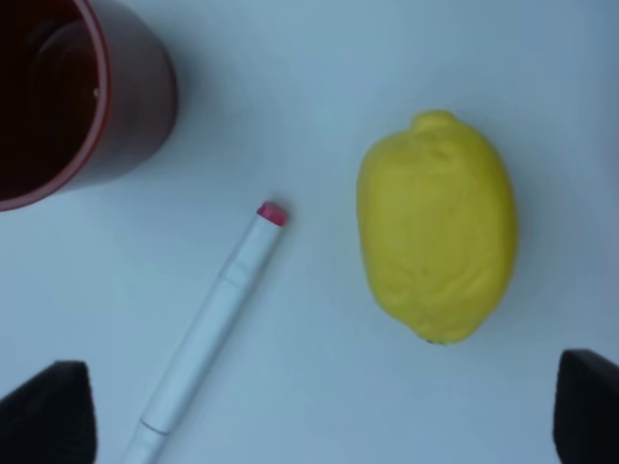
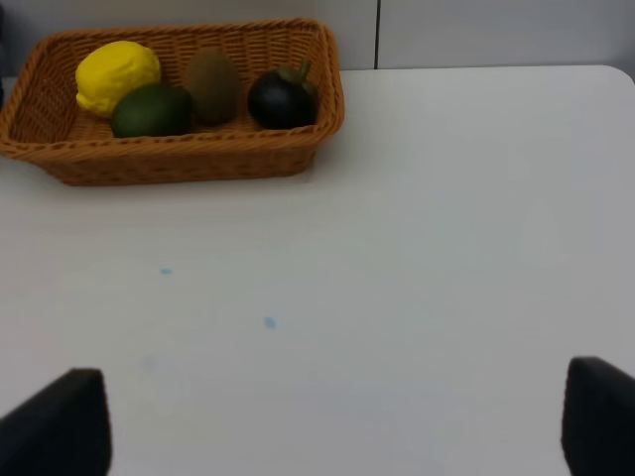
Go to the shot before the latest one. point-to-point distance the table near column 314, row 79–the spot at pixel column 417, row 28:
4.8 cm
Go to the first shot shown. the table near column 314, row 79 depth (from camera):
26.1 cm
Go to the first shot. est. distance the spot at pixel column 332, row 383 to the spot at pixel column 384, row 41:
15.7 cm
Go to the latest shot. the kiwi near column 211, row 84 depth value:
57.5 cm
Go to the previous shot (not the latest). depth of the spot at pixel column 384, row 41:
25.7 cm
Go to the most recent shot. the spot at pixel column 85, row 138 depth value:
60.1 cm
